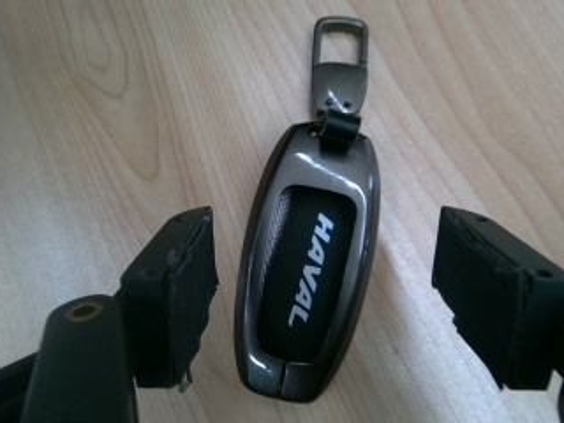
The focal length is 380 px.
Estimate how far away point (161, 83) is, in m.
0.149
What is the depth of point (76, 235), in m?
0.139
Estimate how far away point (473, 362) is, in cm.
12.8
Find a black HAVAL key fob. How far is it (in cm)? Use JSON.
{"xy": [309, 245], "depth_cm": 12.6}
